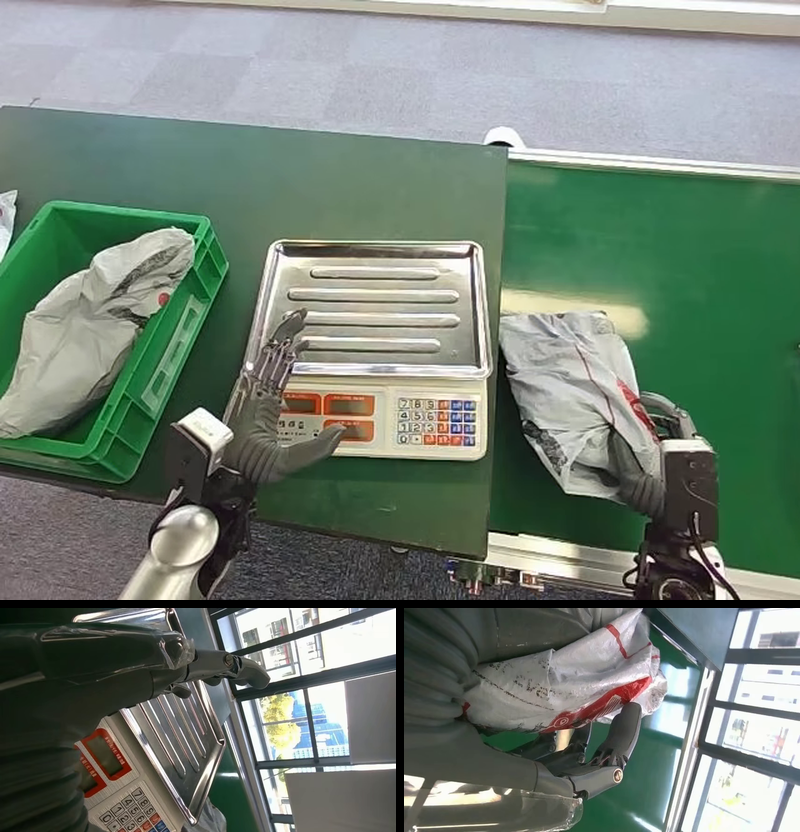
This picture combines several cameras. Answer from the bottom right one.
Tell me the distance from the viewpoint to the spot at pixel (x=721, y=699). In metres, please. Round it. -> 2.40 metres
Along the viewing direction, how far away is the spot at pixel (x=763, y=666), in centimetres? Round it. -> 219 centimetres
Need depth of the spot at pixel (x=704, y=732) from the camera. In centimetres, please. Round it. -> 240 centimetres
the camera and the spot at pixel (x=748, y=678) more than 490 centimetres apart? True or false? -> False
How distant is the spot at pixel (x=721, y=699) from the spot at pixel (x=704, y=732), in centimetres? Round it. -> 44 centimetres
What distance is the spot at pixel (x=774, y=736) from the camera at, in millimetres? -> 2079 millimetres
